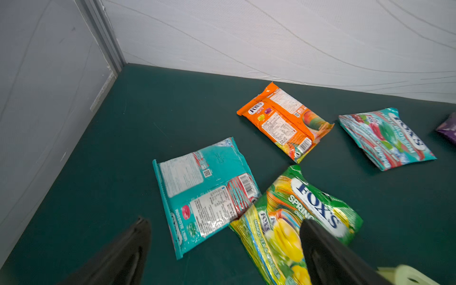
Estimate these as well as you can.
Which way would you flick the yellow-green packet at x=295, y=217, left or right from the camera's view, to widen its gap to the teal packet at x=204, y=193? Right.
If the yellow-green packet at x=295, y=217 and the teal packet at x=204, y=193 swapped places, which way would the yellow-green packet at x=295, y=217 have to move across the image, left or right? Left.
